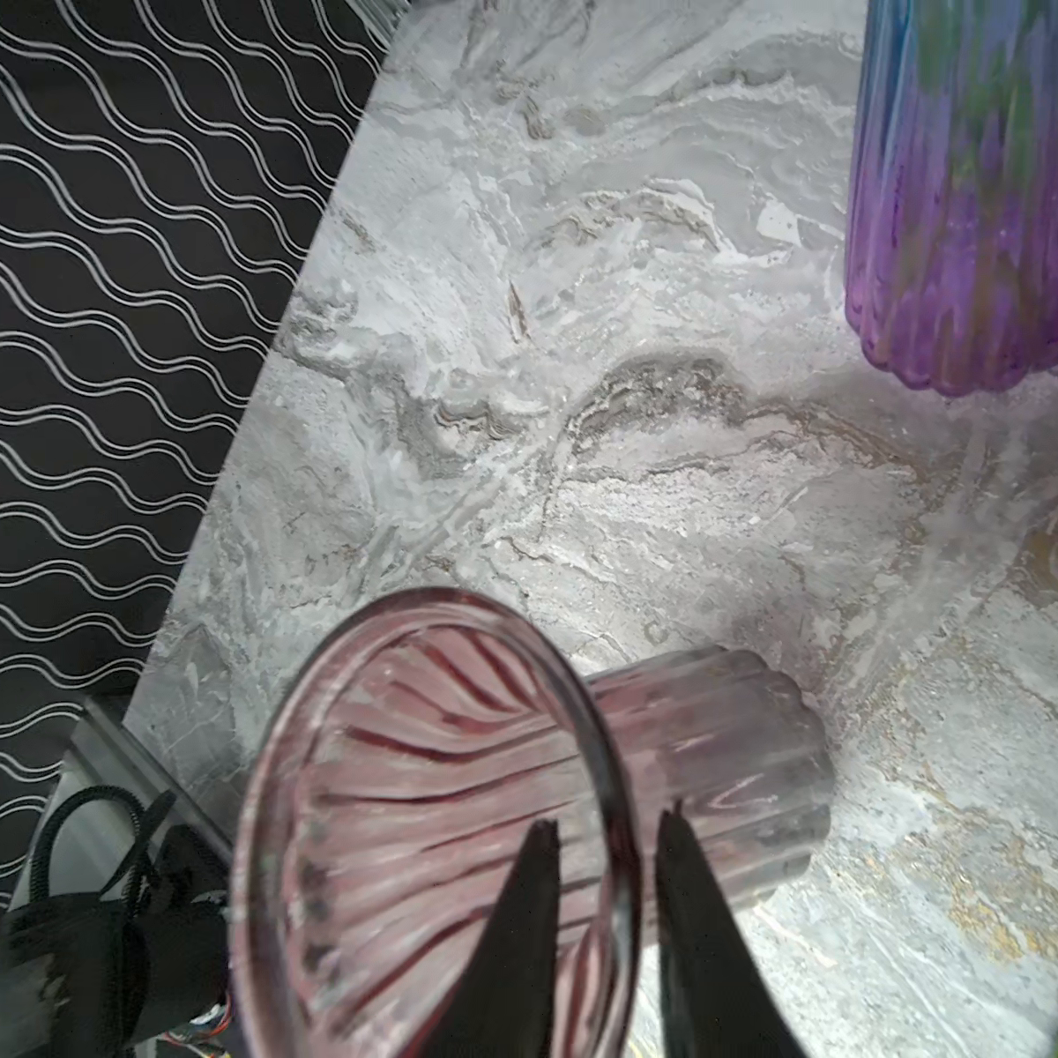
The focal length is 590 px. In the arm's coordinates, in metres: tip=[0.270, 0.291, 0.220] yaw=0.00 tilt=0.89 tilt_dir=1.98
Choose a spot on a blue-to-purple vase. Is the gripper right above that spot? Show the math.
Blue-to-purple vase: at (991, 183)
Spot straight below the gripper: (617, 857)
Error right in the image ≈ 0.090 m
Error up in the image ≈ 0.179 m
Image right, in the arm's axes = (cos(yaw), sin(yaw)) = (cos(0.00), sin(0.00)) = (1.000, 0.000)
Image up, in the arm's axes = (-sin(yaw), cos(yaw)) = (0.000, 1.000)
Move = error right × image right + error up × image up = 0.090 × (1.000, 0.000) + 0.179 × (0.000, 1.000) = (0.090, 0.179) m
Target = tip + move = (0.270, 0.291) + (0.090, 0.179) = (0.360, 0.470) m
Length of the move = √(0.090² + 0.179²) = 0.200 m
Lined up (within 0.02 m)? 0.200 ≥ 0.02, so no
